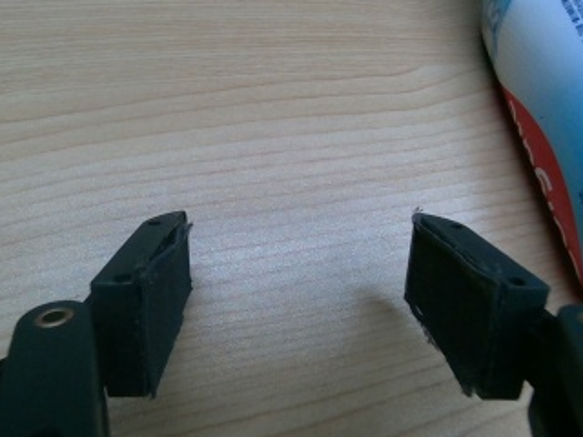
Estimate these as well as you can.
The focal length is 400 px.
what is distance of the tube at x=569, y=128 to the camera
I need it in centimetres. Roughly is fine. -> Around 12 centimetres.
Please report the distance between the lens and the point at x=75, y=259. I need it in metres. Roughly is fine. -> Maybe 0.11 metres.
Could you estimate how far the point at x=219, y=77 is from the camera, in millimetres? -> It's 148 millimetres away.
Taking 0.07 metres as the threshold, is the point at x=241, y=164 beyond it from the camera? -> yep
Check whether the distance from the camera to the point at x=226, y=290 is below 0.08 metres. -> nope
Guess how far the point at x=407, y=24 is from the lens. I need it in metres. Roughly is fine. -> It's about 0.18 metres away.
